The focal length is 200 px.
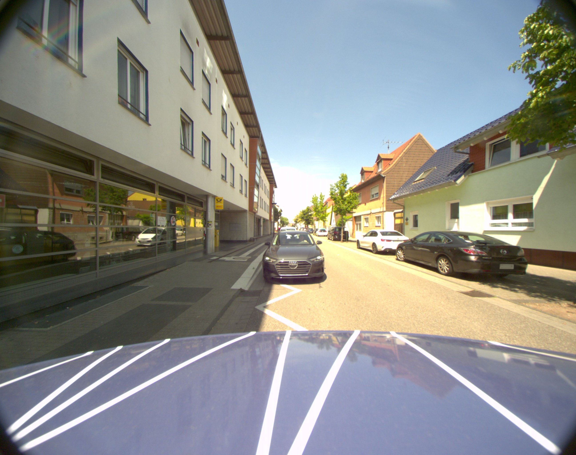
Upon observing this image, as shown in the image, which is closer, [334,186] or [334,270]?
[334,270]

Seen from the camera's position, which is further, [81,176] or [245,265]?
[245,265]

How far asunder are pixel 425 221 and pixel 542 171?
22.3 feet

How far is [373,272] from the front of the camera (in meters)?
7.48

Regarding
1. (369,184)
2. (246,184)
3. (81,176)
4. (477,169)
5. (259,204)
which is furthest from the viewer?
(259,204)

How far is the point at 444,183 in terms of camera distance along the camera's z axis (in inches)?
465

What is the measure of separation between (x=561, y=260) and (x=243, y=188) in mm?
17319

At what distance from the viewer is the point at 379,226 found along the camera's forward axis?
70.6 ft

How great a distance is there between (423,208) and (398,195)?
8.30 ft

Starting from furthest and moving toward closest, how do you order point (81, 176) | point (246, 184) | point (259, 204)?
point (259, 204), point (246, 184), point (81, 176)

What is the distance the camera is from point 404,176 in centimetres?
2022

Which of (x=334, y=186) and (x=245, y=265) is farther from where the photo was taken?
(x=334, y=186)

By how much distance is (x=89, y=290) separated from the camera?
467 centimetres

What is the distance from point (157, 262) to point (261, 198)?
21.3m

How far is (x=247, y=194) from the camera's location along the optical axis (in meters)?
18.9

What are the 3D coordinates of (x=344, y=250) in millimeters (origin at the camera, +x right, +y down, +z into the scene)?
(3981, 1512, 14662)

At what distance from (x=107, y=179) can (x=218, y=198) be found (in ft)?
16.3

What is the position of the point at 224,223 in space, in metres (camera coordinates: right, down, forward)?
(-6.10, -0.61, 18.96)

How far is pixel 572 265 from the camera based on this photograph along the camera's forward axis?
7032mm

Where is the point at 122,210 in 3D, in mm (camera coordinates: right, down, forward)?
(-4971, -572, 6044)

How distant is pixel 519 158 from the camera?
28.9ft

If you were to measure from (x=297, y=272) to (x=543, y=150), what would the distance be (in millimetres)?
5932

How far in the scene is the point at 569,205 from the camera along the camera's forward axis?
709 centimetres
